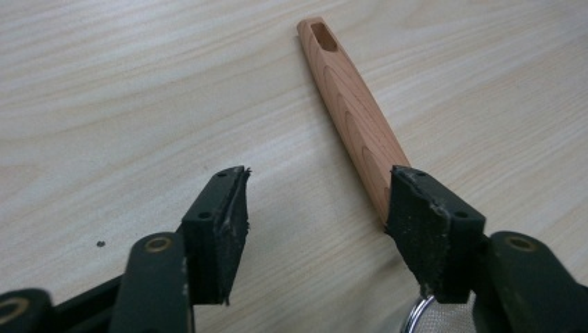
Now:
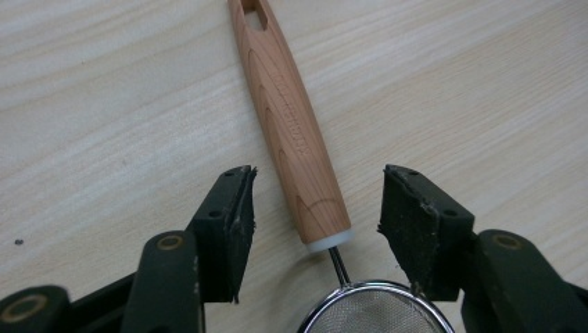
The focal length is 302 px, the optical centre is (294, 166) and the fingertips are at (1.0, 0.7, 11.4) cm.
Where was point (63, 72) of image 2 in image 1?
[154, 89]
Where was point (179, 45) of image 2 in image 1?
[256, 68]
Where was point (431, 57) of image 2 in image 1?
[475, 80]
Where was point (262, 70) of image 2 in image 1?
[339, 81]
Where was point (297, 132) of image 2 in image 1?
[378, 131]
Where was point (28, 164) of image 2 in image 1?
[117, 168]
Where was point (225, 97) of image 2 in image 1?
[298, 111]
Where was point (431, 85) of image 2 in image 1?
[479, 103]
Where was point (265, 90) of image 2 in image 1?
[343, 97]
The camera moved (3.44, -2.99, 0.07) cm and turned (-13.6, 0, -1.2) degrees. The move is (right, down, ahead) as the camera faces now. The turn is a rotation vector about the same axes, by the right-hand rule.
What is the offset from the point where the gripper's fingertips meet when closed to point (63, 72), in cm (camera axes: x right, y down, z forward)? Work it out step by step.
Match in image 1: (154, 89)
Lens distortion: small
Without the rotation = (154, 89) rotated by (13.6, 0, 1.2) degrees = (143, 3)
Parallax in x = 143 - 63 = 80 px
Pixels from centre = 143 - 294 = -151 px
Depth = (focal length × move right - pixels from centre × move ahead) / parallax = (302 × 3.44 - (-151) × 0.07) / 80 = (1038.88 - (-10.57)) / 80 = 1049.45 / 80 = 13.1 cm
Right of the camera = (x - centre x) × depth / focal length = (63 - 294) × 13.1 / 302 = -10.0 cm
Down from the camera = (y - centre y) × depth / focal length = (72 - 166) × 13.1 / 302 = -4.1 cm
Offset = (right, down, depth) - fingertips = (-10.0, -4.1, 13.1) - (1.0, 0.7, 11.4) = (-11.0, -4.8, 1.7) cm
Between the fingers? no
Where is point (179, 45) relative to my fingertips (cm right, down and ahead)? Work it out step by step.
Match in image 1: (256, 68)
Lens distortion: small
Without the rotation = (256, 68) rotated by (13.6, 0, 1.2) degrees = (255, -21)
Parallax in x = 255 - 179 = 76 px
Pixels from centre = 255 - 294 = -39 px
Depth = (focal length × move right - pixels from centre × move ahead) / parallax = (302 × 3.44 - (-39) × 0.07) / 76 = (1038.88 - (-2.73)) / 76 = 1041.61 / 76 = 13.7 cm
Right of the camera = (x - centre x) × depth / focal length = (179 - 294) × 13.7 / 302 = -5.2 cm
Down from the camera = (y - centre y) × depth / focal length = (45 - 166) × 13.7 / 302 = -5.5 cm
Offset = (right, down, depth) - fingertips = (-5.2, -5.5, 13.7) - (1.0, 0.7, 11.4) = (-6.2, -6.2, 2.3) cm
Between the fingers? no
